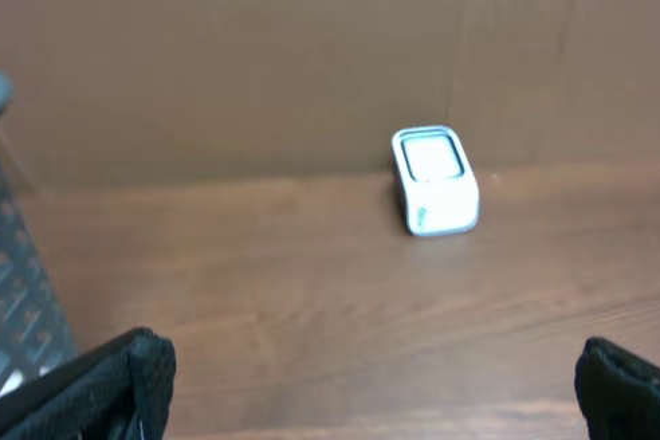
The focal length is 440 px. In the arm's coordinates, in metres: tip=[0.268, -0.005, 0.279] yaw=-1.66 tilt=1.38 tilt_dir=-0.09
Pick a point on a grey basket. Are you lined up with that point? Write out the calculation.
Grey basket: at (6, 338)
Going straight down, the gripper lands: below the image
Offset right in the image: about -0.220 m
Offset up in the image: about 0.100 m
Image right, in the arm's axes = (cos(yaw), sin(yaw)) = (cos(-1.66), sin(-1.66)) = (-0.089, -0.996)
Image up, in the arm's axes = (-sin(yaw), cos(yaw)) = (0.996, -0.089)
Move = offset right * image right + offset up * image up = -0.220 * (-0.089, -0.996) + 0.100 * (0.996, -0.089) = (0.119, 0.210) m
New position = tip + move = (0.268, -0.005) + (0.119, 0.210) = (0.387, 0.205) m
Length of the move = sqrt(0.119^2 + 0.210^2) = 0.241 m
Lined up (within 0.02 m)? 0.241 >= 0.02, so no
